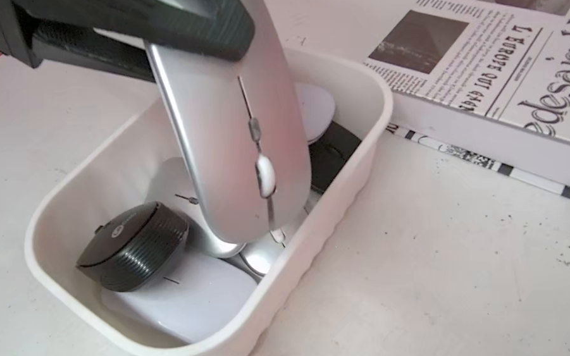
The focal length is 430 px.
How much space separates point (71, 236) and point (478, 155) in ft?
1.031

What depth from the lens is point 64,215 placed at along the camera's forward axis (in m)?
0.289

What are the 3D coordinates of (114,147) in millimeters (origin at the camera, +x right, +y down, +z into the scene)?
(-131, -21, 321)

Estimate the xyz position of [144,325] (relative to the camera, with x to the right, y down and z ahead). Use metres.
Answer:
(-0.091, 0.089, 0.258)

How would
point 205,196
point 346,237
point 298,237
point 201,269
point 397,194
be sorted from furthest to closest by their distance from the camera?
1. point 397,194
2. point 346,237
3. point 201,269
4. point 298,237
5. point 205,196

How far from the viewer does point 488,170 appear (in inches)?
13.47

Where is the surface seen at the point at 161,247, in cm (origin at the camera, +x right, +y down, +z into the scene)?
(-7.7, 4.1, 25.5)

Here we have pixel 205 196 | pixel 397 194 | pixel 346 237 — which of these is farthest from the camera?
pixel 397 194

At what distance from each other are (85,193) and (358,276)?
0.206 metres

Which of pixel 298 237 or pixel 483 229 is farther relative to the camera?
pixel 483 229

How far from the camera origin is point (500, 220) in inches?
12.20

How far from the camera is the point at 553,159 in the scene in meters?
0.316

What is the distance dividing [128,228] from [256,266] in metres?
0.087

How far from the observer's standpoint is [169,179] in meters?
0.351

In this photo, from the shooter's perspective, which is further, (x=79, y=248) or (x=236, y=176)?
(x=79, y=248)

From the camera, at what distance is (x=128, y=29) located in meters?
0.159

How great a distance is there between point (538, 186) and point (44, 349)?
0.365m

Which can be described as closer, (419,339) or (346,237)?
(419,339)

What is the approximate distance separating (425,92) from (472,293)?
0.147 metres

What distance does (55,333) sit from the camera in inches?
10.67

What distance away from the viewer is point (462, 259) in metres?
0.291

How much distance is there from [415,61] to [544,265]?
0.580 ft

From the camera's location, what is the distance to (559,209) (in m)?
0.313
